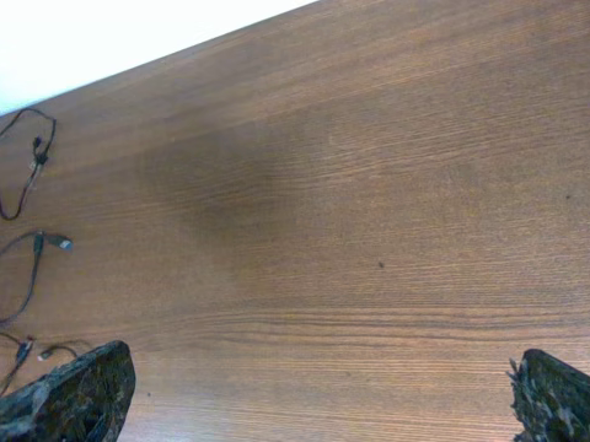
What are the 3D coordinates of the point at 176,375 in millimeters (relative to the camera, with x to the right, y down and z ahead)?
(-137, 179, 476)

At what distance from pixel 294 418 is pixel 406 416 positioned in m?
0.11

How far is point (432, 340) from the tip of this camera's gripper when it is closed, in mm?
297

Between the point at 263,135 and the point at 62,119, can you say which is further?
the point at 62,119

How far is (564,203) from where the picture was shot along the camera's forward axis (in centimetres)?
33.0

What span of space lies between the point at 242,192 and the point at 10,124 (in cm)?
54.2

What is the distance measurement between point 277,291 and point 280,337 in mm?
48

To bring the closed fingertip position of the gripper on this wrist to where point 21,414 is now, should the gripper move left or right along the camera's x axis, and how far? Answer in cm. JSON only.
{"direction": "left", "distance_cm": 5.0}

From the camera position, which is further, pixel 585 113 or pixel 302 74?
pixel 302 74

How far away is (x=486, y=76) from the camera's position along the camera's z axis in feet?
1.27

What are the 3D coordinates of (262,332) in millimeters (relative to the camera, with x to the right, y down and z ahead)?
(-34, 120, 437)

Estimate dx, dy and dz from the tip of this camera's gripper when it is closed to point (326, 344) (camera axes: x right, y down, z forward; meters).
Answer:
(0.024, 0.090, 0.307)

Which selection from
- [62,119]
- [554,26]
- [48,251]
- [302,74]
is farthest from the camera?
[62,119]

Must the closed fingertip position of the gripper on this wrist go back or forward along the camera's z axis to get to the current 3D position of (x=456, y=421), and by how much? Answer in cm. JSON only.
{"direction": "forward", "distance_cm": 23.8}

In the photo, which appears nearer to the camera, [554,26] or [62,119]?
[554,26]

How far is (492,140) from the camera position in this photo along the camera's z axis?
1.213 ft

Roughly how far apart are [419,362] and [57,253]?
542 millimetres

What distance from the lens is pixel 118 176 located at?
23.55 inches

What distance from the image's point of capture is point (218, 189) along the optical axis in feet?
1.67

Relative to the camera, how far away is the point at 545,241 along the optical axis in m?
0.33

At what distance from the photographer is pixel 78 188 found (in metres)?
0.63

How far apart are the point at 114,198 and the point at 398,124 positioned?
412 millimetres

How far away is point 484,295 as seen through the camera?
344 mm

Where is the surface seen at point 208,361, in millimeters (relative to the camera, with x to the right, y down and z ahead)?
(-97, 159, 460)

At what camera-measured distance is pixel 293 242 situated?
444 millimetres

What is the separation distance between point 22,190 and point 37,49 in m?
0.23

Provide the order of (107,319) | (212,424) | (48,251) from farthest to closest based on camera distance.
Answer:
(48,251), (107,319), (212,424)
